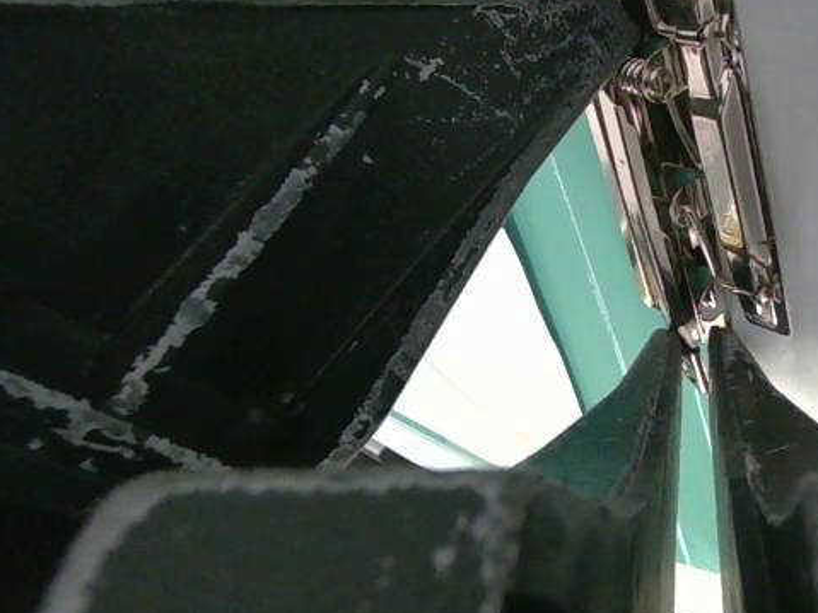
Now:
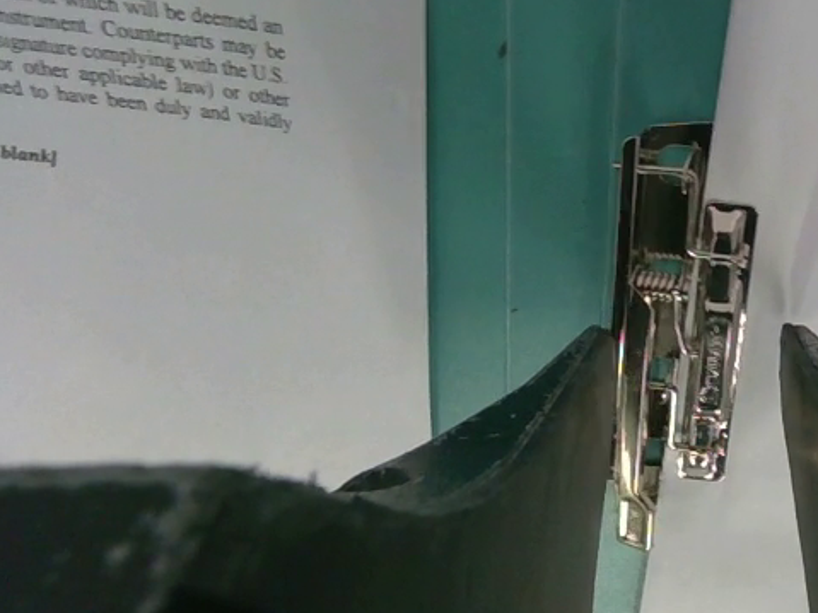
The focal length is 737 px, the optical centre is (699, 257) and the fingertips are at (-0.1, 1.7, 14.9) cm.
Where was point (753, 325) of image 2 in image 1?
[766, 125]
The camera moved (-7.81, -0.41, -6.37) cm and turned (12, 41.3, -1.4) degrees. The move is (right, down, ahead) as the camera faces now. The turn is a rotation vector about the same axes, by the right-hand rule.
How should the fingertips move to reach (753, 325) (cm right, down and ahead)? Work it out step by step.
In image 1: (766, 125)
Lens distortion: small
Without the rotation = (766, 125) rotated by (-12, -41.3, 1.4) degrees = (166, 271)
Disparity in x = 166 - 753 = -587 px
Pixels from centre = 166 - 699 = -533 px
Depth = (focal length * move right - pixels from centre * move ahead) / disparity = (737 * (-7.81) - (-533) * (-6.37)) / (-587) = (-5755.97 - 3395.21) / (-587) = -9151.18 / (-587) = 15.6 cm
Right of the camera = (x - centre x) * depth / focal length = (753 - 699) * 15.6 / 737 = 1.1 cm
Down from the camera = (y - centre y) * depth / focal length = (325 - 257) * 15.6 / 737 = 1.4 cm
From the fingertips = (right, down, depth) - fingertips = (1.1, 1.4, 15.6) - (-0.1, 1.7, 14.9) = (1.2, -0.3, 0.7) cm
Would closing now pinch that exact spot? maybe
